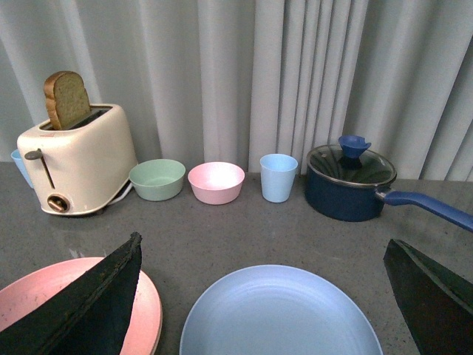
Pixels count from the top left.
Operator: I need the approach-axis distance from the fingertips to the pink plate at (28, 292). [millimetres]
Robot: 183 mm
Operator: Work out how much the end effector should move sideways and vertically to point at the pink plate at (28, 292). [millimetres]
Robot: 284 mm to the left; 251 mm down
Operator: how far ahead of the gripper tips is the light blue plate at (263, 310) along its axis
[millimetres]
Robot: 173 mm
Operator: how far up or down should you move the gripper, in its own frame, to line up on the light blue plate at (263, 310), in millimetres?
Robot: 270 mm down
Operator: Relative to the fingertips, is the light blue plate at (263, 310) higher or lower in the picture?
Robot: lower
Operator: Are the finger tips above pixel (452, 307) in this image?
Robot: yes
